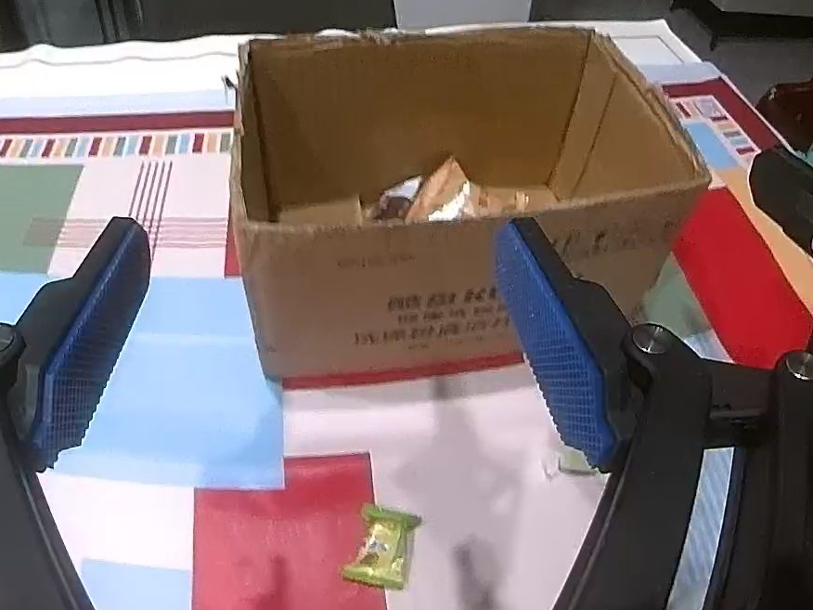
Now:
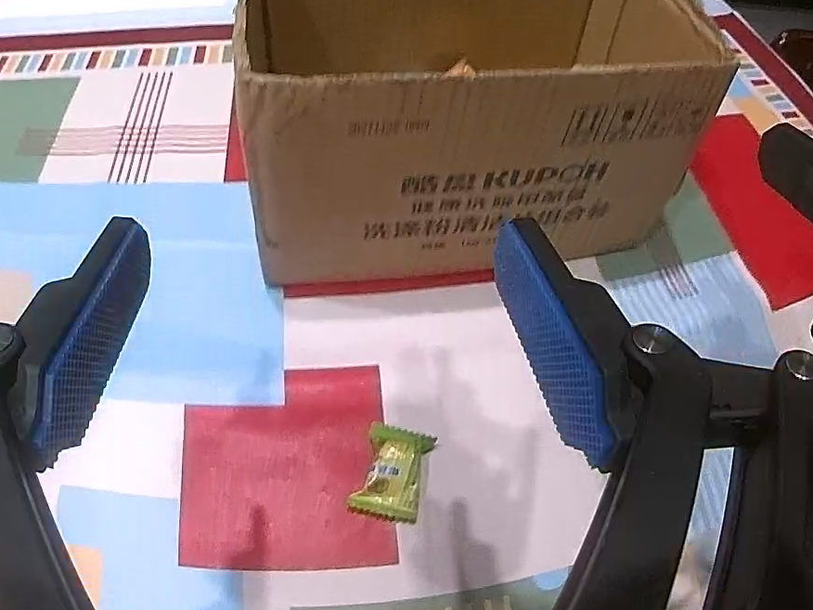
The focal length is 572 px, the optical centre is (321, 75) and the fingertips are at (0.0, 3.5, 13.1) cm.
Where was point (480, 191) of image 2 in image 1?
[460, 304]
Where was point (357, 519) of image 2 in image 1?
[351, 587]
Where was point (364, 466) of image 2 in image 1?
[357, 542]
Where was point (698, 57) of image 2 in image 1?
[671, 176]
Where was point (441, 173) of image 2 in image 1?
[424, 293]
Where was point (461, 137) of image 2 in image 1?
[442, 266]
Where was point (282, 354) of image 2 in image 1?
[282, 442]
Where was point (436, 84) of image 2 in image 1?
[418, 228]
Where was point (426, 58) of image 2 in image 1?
[415, 156]
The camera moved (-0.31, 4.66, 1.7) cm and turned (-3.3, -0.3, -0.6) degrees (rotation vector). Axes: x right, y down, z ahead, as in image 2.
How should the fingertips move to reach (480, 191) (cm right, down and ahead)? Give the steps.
Match in image 1: (460, 304)
Lens distortion: too large to triangulate
Depth by eye ≈ 25.2 cm
Right of the camera ≈ 7.3 cm
Down from the camera ≈ 5.3 cm
Offset = (right, down, depth) - fingertips = (7.3, 5.3, 25.2) - (0.0, 3.5, 13.1) = (7.3, 1.8, 12.1) cm
Between the fingers? no
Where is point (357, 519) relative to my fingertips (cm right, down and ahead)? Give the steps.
Match in image 1: (351, 587)
Lens distortion: too large to triangulate
Depth by eye ≈ 19.7 cm
Right of the camera ≈ 1.6 cm
Down from the camera ≈ 19.7 cm
Offset = (right, down, depth) - fingertips = (1.6, 19.7, 19.7) - (0.0, 3.5, 13.1) = (1.6, 16.2, 6.6) cm
Between the fingers? no
